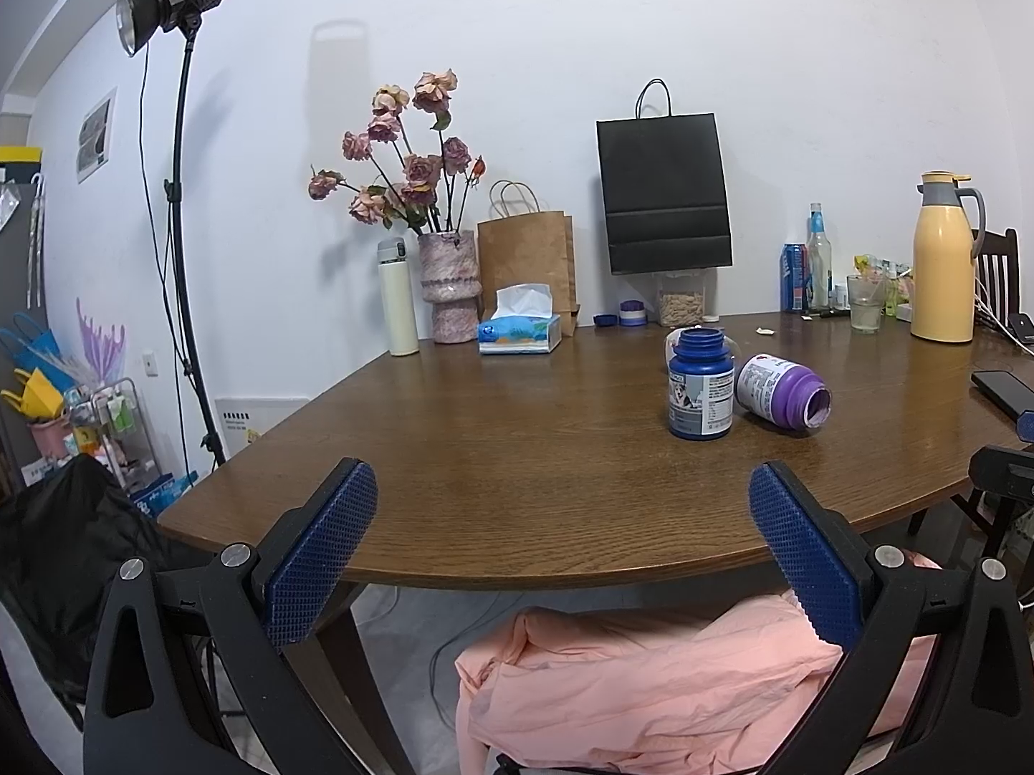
* **the blue bottle located at (701, 370) max extent:** 10.3 centimeters.
* **further back: the tissue box or the brown paper bag:** The brown paper bag.
* **width of the blue bottle located at (701, 370):** 6.0 centimeters.
* **the yellow kettle located at (936, 266)/the blue bottle located at (701, 370) farther from lens:** The yellow kettle.
